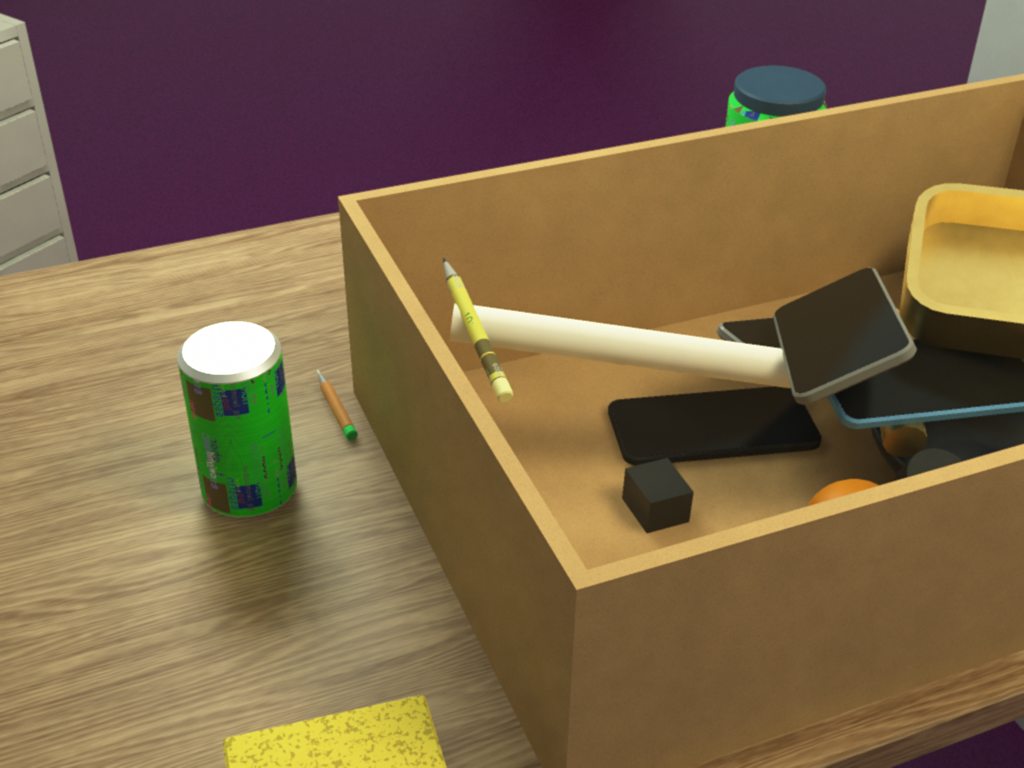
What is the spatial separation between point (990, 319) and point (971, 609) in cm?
19.1

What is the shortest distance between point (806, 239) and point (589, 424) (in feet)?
0.866

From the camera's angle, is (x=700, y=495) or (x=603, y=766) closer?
(x=603, y=766)

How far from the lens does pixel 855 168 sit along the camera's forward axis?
1042 millimetres

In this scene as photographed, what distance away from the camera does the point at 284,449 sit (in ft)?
2.821

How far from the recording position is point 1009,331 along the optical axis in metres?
0.817

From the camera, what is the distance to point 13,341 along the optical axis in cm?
103.8

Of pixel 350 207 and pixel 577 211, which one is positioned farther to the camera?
pixel 577 211

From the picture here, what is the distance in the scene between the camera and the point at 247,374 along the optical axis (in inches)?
31.70

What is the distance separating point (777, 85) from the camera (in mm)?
1158

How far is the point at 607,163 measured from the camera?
0.945 metres

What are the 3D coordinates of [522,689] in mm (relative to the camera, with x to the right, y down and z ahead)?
(6, 171, 719)

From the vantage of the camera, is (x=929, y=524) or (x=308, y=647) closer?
(x=929, y=524)

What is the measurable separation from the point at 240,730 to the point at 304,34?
9.610 feet

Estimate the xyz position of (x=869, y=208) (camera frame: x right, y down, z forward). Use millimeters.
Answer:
(299, -147, 1073)

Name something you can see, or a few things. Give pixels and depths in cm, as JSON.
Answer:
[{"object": "phone", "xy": [841, 336], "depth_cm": 81.3}]

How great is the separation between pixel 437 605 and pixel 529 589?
0.164 m

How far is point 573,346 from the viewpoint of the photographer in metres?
0.836
